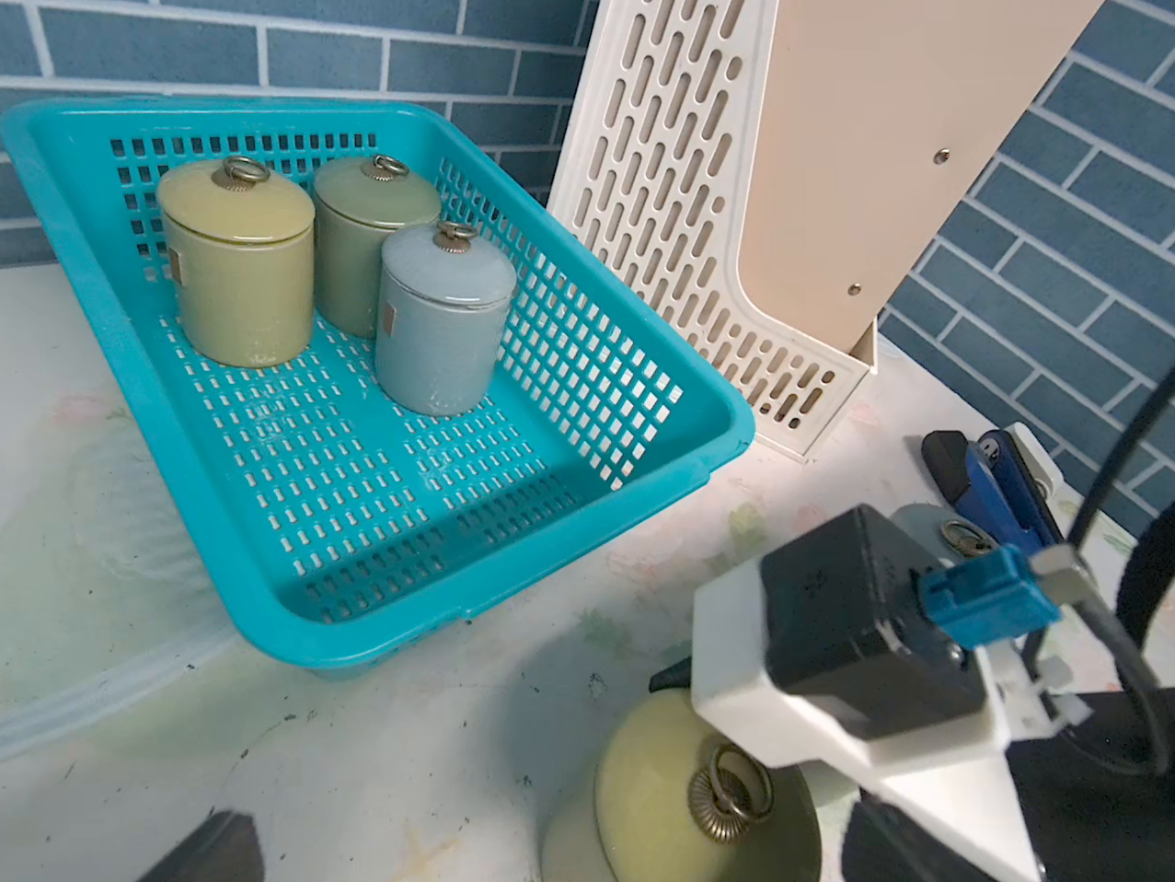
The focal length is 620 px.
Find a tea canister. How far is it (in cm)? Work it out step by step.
Position in the image: (236, 209)
Endpoints: (171, 274), (313, 250)
Apparent size = √((313 − 171)² + (274 − 250)²) = 144 px
Real size ≈ 7.8 cm
Distance = focal length × real size ÷ apparent size = 620 × 7.8 ÷ 144 = 33.6 cm
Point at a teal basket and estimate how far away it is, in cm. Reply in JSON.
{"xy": [371, 520], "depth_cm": 34.6}
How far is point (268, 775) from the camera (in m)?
0.26
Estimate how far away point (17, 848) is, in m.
0.22
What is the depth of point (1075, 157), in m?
0.56
